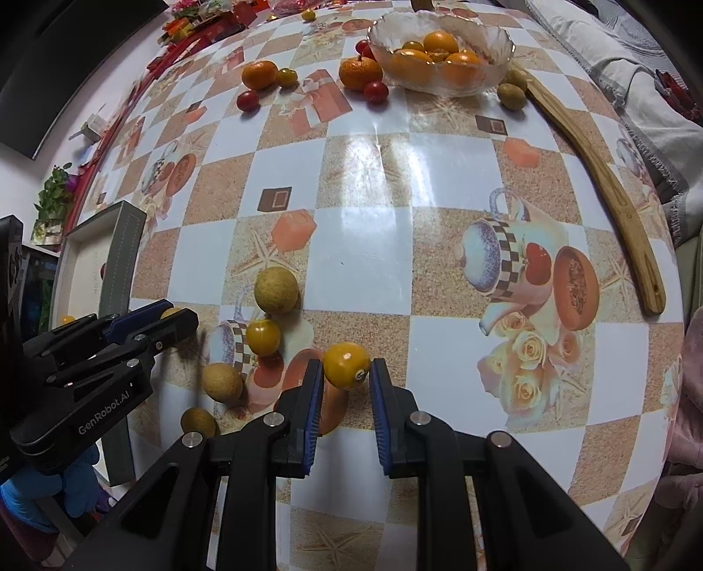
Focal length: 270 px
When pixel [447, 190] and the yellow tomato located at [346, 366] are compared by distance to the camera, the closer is the yellow tomato located at [346, 366].
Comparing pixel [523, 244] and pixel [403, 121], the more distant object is pixel [403, 121].
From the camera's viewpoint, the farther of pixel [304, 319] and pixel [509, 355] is pixel [304, 319].
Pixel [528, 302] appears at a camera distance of 129mm.
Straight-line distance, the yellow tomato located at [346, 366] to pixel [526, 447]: 120mm.
